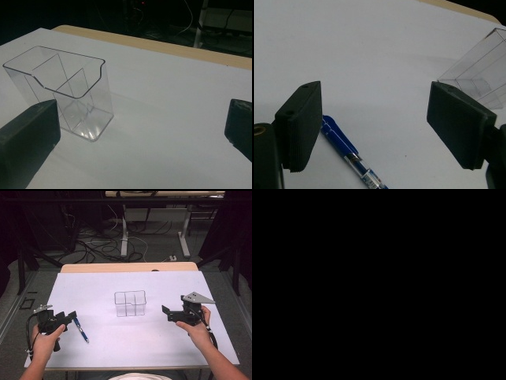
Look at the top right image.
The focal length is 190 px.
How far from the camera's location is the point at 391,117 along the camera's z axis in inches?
8.88

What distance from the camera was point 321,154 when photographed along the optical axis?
0.167m

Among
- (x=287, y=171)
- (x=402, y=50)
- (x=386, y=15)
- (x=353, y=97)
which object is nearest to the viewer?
(x=287, y=171)

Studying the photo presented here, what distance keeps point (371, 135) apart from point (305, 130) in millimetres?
127

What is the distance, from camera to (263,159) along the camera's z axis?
55 millimetres

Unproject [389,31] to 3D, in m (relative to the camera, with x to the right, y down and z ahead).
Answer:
(0.016, -0.108, 0.323)

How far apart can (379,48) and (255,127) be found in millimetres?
236

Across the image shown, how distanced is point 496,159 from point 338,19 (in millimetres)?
272

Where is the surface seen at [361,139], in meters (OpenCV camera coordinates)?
(-0.020, 0.046, 0.193)

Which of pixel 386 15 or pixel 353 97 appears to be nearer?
pixel 353 97

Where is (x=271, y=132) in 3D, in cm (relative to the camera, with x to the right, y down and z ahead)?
(-4.0, 1.4, 6.6)

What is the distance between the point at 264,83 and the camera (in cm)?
17.7

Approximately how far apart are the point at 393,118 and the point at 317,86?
0.142 m

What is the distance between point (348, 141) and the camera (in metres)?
0.179

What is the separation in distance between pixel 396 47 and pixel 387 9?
0.105 meters

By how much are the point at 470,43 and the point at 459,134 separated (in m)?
0.404

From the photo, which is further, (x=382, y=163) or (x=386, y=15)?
(x=386, y=15)

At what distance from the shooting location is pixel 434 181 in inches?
8.07

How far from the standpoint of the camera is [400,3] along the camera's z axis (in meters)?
0.395

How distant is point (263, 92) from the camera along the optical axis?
6.76 inches

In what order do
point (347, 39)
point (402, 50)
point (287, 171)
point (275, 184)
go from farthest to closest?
point (402, 50) → point (347, 39) → point (287, 171) → point (275, 184)

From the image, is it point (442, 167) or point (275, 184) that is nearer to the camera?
point (275, 184)

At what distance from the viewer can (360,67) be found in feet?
0.809
